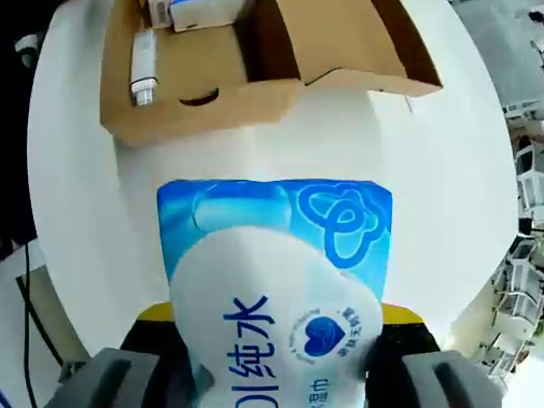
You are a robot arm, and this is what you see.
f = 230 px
Relative to the camera, is the smooth white bench at <448, 166> farther off than the point at <223, 377>? Yes.
Which is the far one, the point at <92, 247> or the point at <405, 368>? The point at <92, 247>.
Could you estimate how much farther the point at <423, 107> is from the camera than the point at <227, 245>, in mm? 234 mm.
Camera-to-point at <361, 238> range, in mm? 76 mm.
Does the gap between the lens and the point at <136, 283> exceed 100 mm? Yes.
